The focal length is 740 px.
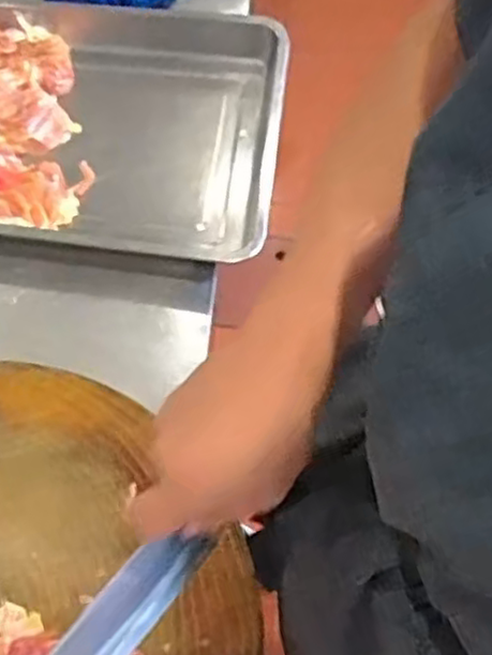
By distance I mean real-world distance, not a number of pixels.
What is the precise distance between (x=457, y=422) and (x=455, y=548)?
49mm

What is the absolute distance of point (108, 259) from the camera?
82.0cm

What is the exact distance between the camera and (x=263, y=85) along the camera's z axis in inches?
37.00

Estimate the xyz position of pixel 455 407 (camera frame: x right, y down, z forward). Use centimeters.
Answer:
(7.6, 3.0, 27.3)

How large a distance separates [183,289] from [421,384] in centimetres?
55.4

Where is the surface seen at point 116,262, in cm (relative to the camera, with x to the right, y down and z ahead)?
(-14.5, -7.0, 82.0)

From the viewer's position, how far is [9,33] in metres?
0.932

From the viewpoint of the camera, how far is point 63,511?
1.917 ft

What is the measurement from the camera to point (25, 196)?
0.842m

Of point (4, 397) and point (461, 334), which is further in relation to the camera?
point (4, 397)

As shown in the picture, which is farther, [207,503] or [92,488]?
[92,488]

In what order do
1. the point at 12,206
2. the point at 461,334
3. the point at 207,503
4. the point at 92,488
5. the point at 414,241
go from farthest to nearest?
the point at 12,206 > the point at 92,488 > the point at 207,503 > the point at 414,241 > the point at 461,334

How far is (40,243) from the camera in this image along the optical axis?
0.817m

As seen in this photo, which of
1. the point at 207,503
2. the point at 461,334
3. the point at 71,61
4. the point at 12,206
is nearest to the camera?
the point at 461,334

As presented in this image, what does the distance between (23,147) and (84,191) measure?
9.6cm

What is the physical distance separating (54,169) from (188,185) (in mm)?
158

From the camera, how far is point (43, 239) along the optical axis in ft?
2.627

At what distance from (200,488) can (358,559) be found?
0.362 ft

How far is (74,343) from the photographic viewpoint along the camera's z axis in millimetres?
790

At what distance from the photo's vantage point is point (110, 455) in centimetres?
61.4

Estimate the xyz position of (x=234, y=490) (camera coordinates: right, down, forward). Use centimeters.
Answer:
(-0.7, 8.9, 39.4)

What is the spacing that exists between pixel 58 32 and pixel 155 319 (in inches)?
15.99
